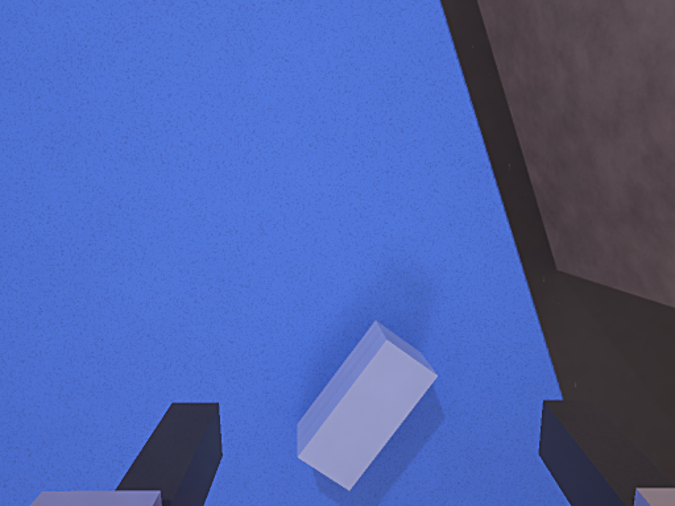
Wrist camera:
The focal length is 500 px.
Operator: Distance of the spot at [450, 384] relative to the block at [363, 405]? Round it. Reply in plain English.
Robot: The real-world distance between the block at [363, 405] and the spot at [450, 384] is approximately 9 centimeters.
Operator: How far does the camera sit from the block at [363, 405]? Round it. Reply in plain English.
Robot: The distance from the camera to the block at [363, 405] comes out to 34 centimeters.
Operator: How far does the camera sit from the spot at [350, 492]? Round it. Reply in plain English.
Robot: From the lens, the spot at [350, 492] is about 40 centimeters away.
Operator: Let me know the depth of the spot at [352, 196]. Round it. Reply in plain English.
Robot: In this image, the depth of the spot at [352, 196] is roughly 37 centimeters.
